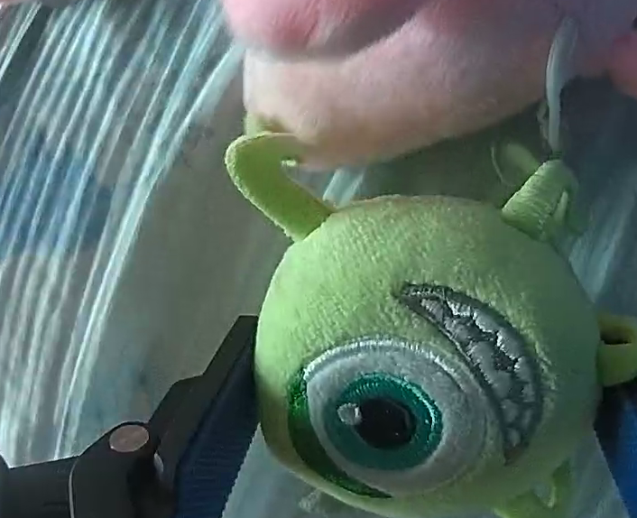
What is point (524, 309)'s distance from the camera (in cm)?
7.9

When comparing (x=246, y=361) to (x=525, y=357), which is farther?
(x=246, y=361)

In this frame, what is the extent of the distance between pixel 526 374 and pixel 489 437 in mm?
12

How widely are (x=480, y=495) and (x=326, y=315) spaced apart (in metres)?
0.042

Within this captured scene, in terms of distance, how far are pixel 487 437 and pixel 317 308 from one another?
3.4cm

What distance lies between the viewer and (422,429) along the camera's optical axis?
8.3 cm

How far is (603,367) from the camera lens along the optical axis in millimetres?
85

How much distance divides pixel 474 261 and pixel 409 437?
0.097ft

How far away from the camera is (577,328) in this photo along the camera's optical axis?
82 mm

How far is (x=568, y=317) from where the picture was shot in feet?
0.269

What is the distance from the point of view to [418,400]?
0.081 m

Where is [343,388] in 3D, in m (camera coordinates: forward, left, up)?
(0.085, -0.003, -0.020)

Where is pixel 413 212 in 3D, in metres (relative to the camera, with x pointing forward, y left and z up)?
(0.090, -0.016, 0.008)

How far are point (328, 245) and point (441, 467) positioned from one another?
0.041 m

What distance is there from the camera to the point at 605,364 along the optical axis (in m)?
0.085

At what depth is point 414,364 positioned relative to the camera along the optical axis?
0.080 meters

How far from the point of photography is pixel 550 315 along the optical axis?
8.0 centimetres

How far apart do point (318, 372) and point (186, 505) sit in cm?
2.9

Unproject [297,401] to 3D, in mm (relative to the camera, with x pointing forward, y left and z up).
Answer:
(89, 4, -23)
